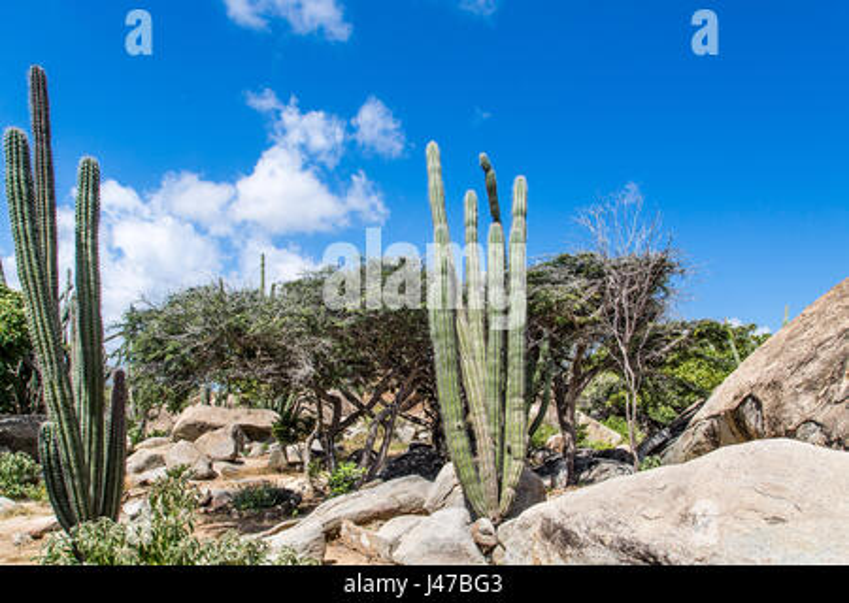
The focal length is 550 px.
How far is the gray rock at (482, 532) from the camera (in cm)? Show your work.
Endpoints: (484, 518), (484, 550)
Real size: about 36.6 cm
Apparent size = 550 - 518 = 32 px
Depth = focal length * real size / apparent size = 550 * 36.6 / 32 = 629.1 cm
